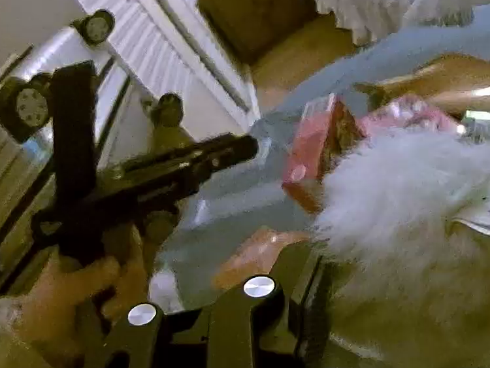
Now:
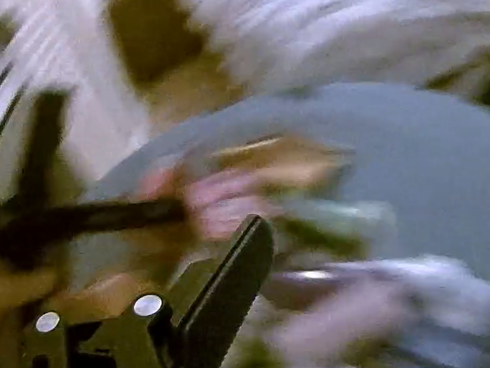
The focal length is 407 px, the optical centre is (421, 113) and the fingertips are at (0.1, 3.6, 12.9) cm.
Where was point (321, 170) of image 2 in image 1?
out of view
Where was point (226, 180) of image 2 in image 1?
[395, 111]
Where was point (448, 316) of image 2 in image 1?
out of view
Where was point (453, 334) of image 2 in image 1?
out of view
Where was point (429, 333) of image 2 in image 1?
out of view
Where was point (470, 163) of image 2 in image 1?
out of view
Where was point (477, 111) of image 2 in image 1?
out of view
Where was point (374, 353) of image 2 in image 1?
out of view
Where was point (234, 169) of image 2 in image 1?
[401, 100]
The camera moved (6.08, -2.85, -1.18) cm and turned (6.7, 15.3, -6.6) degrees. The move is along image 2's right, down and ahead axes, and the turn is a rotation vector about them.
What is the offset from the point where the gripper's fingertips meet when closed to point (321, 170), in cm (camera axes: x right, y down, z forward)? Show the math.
In image 1: out of view, so can't triangulate
Depth ≈ 32.8 cm
Right of the camera ≈ -8.3 cm
Down from the camera ≈ 4.7 cm
From the fingertips = (right, down, depth) - fingertips = (-8.3, 4.7, 32.8) - (0.1, 3.6, 12.9) = (-8.4, 1.1, 19.9) cm
If I closed now, would that point be between the fingertips? no
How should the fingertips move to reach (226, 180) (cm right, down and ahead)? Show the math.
In image 1: (395, 111)
Lens distortion: too large to triangulate
Depth ≈ 29.0 cm
Right of the camera ≈ -15.3 cm
Down from the camera ≈ 5.2 cm
From the fingertips = (right, down, depth) - fingertips = (-15.3, 5.2, 29.0) - (0.1, 3.6, 12.9) = (-15.4, 1.6, 16.1) cm
If I closed now, would that point be between the fingertips? no
